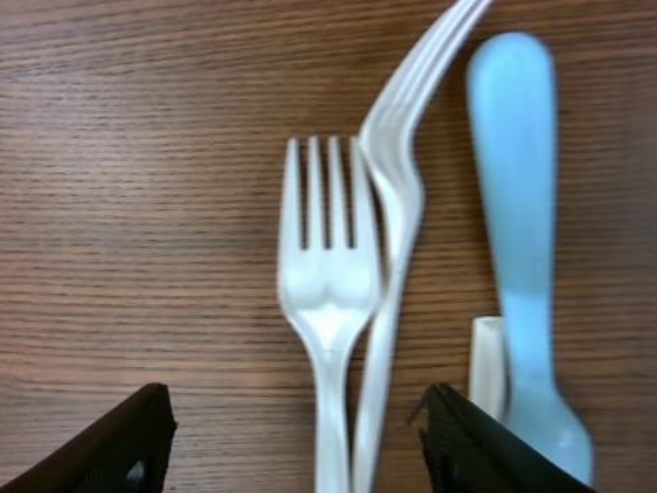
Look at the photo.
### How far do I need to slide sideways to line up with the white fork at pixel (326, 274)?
0.8 cm to the right

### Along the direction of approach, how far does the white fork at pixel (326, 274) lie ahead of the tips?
3.8 cm

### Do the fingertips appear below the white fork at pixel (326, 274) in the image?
yes

